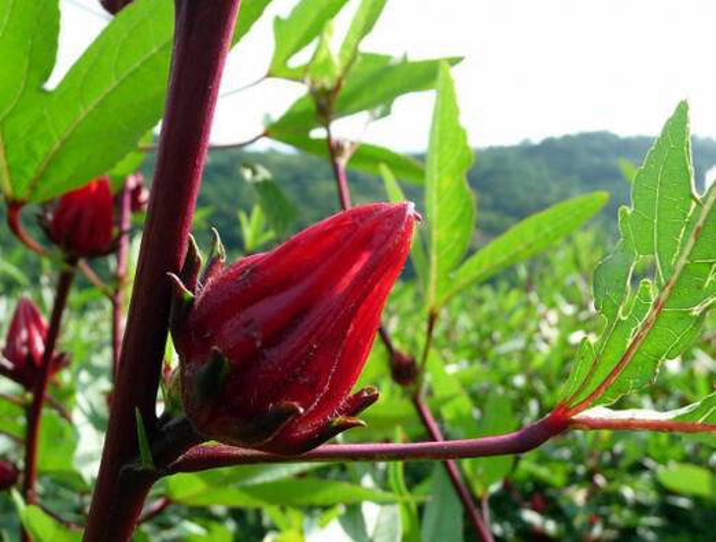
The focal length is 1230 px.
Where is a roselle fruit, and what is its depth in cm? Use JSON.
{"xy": [287, 330], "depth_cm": 18.5}
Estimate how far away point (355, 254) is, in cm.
18.6
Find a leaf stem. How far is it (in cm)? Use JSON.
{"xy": [376, 450], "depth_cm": 19.3}
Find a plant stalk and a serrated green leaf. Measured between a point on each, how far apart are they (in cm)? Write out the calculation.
Plant stalk: pixel (121, 275), depth ≈ 40.1 cm
Serrated green leaf: pixel (663, 290), depth ≈ 20.0 cm
Difference in the image plane ≈ 12.7 cm
Depth difference = 40.1 - 20.0 = 20.1 cm
Straight-line distance = √(difference in the image plane² + depth difference²) = √(12.7² + 20.1²) = 23.8 cm
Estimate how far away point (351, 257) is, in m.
0.19
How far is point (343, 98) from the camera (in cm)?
34.0
